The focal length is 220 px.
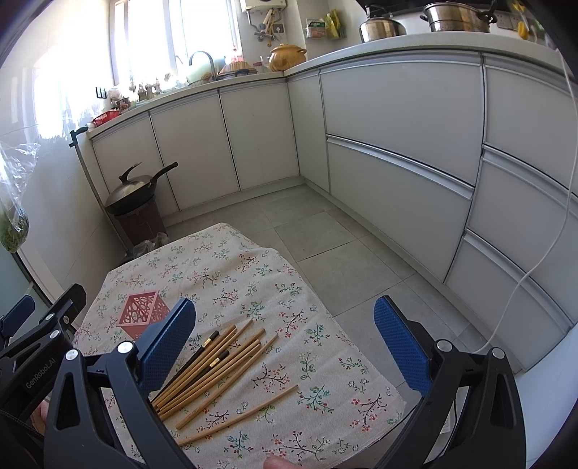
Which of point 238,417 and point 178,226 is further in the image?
point 178,226

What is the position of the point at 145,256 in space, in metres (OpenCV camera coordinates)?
(-0.429, 0.056, 0.585)

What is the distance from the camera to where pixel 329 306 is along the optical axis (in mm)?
697

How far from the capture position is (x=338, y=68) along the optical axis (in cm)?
64.9

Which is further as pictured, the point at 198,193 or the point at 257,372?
the point at 198,193

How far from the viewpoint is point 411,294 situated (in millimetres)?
663

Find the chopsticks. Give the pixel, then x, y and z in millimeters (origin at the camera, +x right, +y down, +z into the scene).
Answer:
(213,364), at (-117, 207, 309)

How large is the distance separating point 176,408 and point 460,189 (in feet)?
2.424

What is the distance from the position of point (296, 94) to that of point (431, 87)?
86.6 centimetres

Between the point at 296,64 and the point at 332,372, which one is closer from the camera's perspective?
the point at 332,372

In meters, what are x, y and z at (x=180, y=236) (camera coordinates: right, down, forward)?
(-0.616, -0.014, 1.202)

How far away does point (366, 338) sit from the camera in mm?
575

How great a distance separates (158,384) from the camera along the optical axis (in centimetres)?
6.5

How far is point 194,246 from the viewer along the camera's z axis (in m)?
0.592

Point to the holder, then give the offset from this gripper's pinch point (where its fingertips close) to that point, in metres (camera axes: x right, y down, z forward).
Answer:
(143, 314), offset (-0.272, 0.108, 0.215)

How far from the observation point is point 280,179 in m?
1.424

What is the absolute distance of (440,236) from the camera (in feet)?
1.750

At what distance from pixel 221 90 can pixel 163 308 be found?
1.156 metres

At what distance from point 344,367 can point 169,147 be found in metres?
1.277
